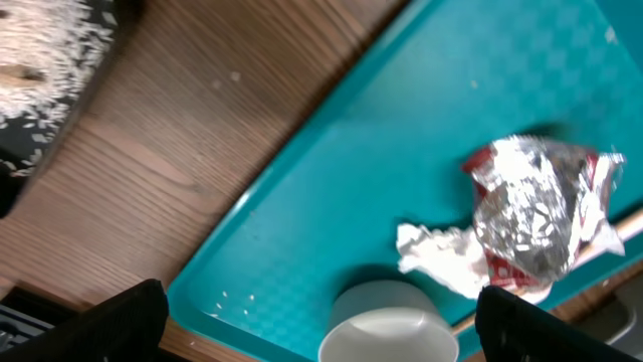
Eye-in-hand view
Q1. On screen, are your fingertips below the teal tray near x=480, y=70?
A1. Yes.

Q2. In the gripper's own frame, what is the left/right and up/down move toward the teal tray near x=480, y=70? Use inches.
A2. 4.0 to the right, then 1.7 up

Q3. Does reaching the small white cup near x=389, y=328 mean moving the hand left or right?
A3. right

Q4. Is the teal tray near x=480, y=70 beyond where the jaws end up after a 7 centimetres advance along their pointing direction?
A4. Yes.

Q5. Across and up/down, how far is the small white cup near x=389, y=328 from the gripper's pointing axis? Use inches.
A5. 2.5 to the right, then 7.6 down

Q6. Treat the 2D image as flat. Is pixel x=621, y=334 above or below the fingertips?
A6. Below.

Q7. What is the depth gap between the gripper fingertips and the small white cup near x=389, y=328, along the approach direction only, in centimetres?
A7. 14.9

